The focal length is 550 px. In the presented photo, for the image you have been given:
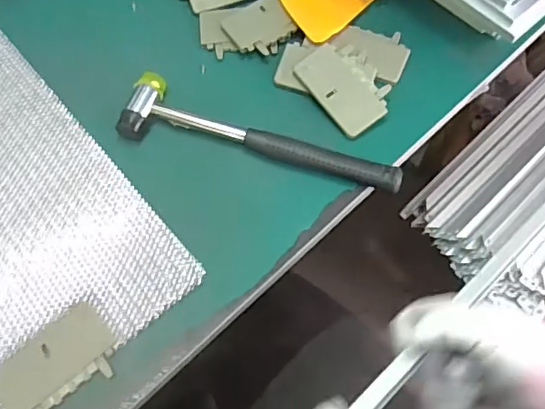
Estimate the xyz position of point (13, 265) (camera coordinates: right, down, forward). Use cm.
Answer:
(-20.4, 4.8, 43.1)

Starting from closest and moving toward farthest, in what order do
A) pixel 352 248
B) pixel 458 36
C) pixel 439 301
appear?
pixel 439 301, pixel 458 36, pixel 352 248

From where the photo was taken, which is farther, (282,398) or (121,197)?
(282,398)

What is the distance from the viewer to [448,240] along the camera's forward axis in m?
0.619

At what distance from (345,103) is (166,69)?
6.59 inches

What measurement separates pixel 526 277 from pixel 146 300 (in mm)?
392

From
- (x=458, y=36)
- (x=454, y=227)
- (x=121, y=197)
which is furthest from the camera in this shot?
(x=454, y=227)

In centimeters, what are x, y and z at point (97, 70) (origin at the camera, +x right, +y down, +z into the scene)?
(-16.2, -12.4, 50.0)

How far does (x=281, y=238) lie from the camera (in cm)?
44.0

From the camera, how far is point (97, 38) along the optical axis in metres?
0.518

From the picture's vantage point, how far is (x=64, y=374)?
1.318ft

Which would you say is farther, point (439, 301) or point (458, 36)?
point (458, 36)

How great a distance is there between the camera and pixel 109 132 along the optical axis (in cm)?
47.7

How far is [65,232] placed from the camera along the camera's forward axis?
44.2 cm

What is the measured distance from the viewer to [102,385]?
40.3 centimetres

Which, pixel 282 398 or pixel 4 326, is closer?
pixel 4 326

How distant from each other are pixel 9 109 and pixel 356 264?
85.6 cm

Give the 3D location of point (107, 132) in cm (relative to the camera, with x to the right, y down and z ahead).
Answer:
(-14.5, -6.3, 47.7)

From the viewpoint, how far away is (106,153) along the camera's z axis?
0.467m

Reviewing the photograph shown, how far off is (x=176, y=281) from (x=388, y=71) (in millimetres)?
263

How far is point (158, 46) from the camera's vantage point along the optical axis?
514 mm

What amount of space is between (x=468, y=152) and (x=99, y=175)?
434 mm

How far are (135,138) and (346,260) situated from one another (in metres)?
0.806
